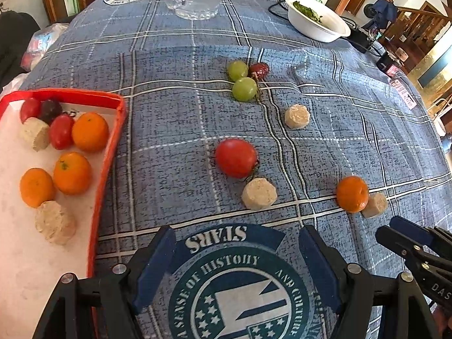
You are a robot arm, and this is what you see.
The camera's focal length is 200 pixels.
What should the robot do to move the red tomato at (236,156) to where the blue checked cloth at (166,62) is? Give the distances along the camera's left/right, up/down and forward/back. (Unit: centimetres) A rough figure will do.
8 to the left, 12 up, 5 forward
Fingers open to 1.8 centimetres. Is the red tomato at (236,156) too wide for them? True or false?
True.
